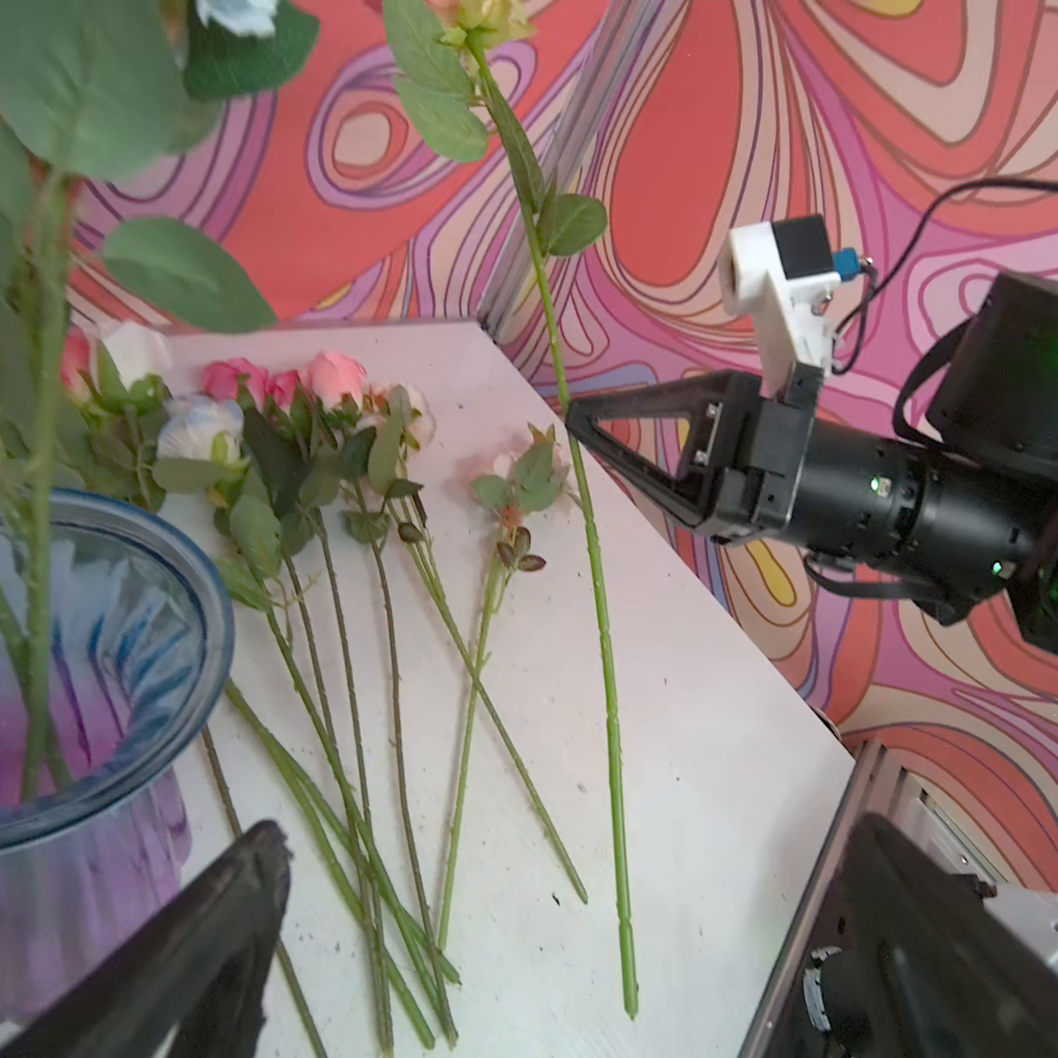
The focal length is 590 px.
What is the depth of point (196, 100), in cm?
14.7
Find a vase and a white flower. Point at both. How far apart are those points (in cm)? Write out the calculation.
Vase: at (30, 901), depth ≈ 19.7 cm
White flower: at (200, 416), depth ≈ 42.4 cm
Offset across the image ≈ 20.6 cm
Depth offset = 42.4 - 19.7 = 22.7 cm
Distance = √(offset across the image² + depth offset²) = √(20.6² + 22.7²) = 30.7 cm
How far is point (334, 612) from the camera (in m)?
0.451
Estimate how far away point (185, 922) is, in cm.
7.4
